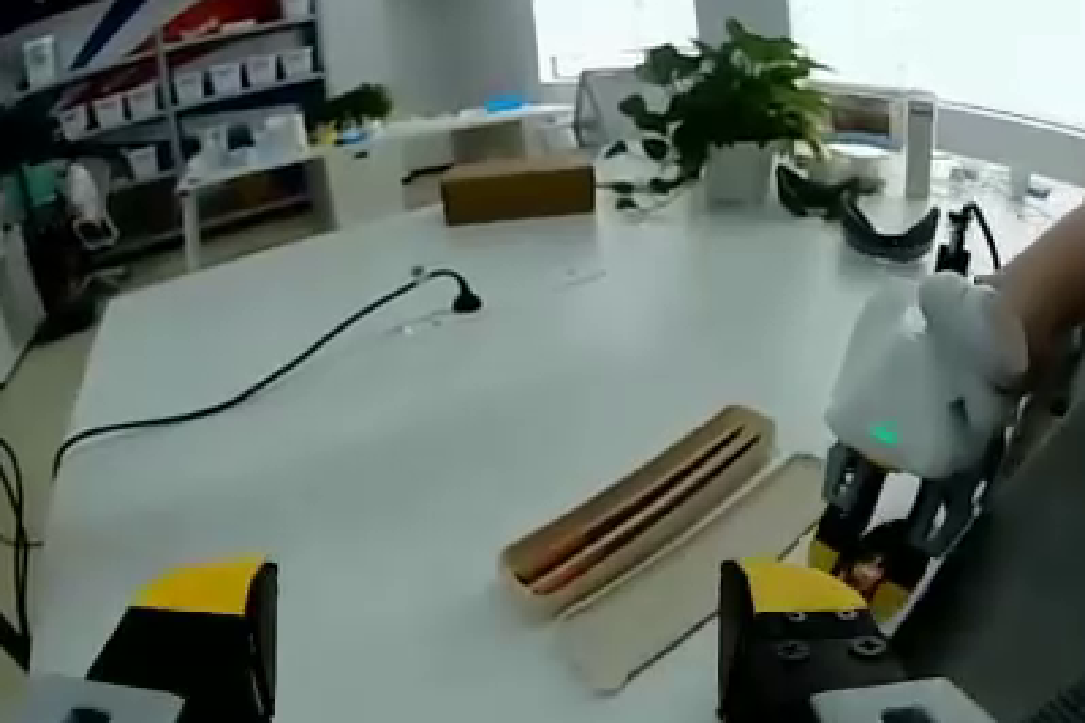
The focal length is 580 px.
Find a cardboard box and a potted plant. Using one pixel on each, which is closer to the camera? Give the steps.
Cardboard box: at (542, 186), depth ≈ 110.0 cm
Potted plant: at (735, 104), depth ≈ 99.2 cm
Depths: 99.2 < 110.0
Answer: potted plant
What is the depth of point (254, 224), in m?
4.887
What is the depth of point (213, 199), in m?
4.712
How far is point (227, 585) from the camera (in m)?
0.088
